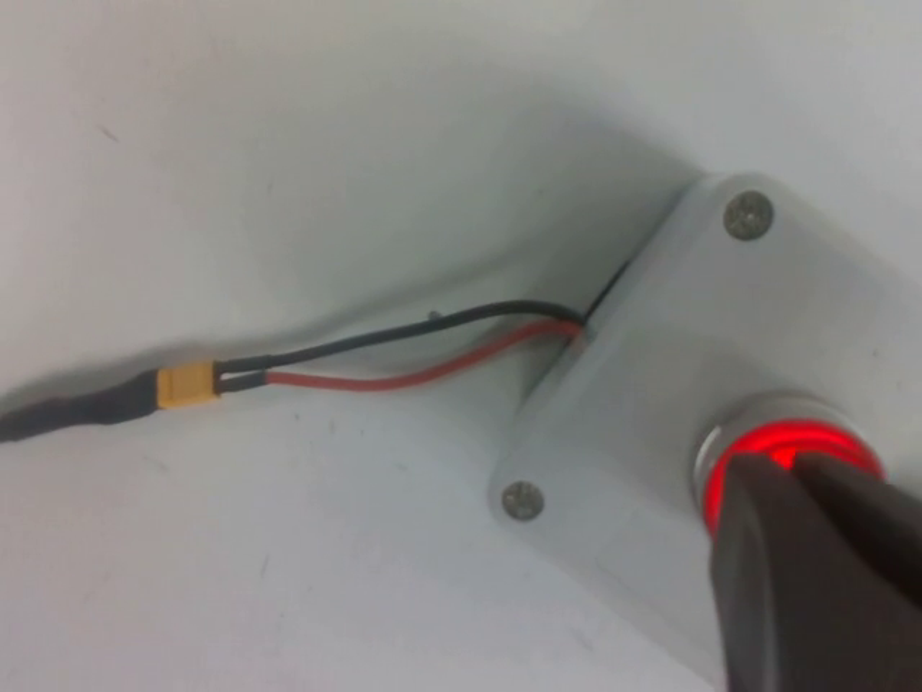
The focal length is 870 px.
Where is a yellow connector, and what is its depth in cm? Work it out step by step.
Location: (188, 387)
Edge pixels: (157, 390), (213, 380)
Span in the image = √((213 − 157)² + (390 − 380)²) = 57 px
Physical span ≈ 1.5 cm
Depth = focal length × physical span ÷ span in the image = 870 × 1.5 ÷ 57 = 22.9 cm
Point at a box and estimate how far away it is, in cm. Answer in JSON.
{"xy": [634, 375], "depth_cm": 14.5}
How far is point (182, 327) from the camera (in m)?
0.231
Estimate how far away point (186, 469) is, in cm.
23.8
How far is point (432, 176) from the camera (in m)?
0.213
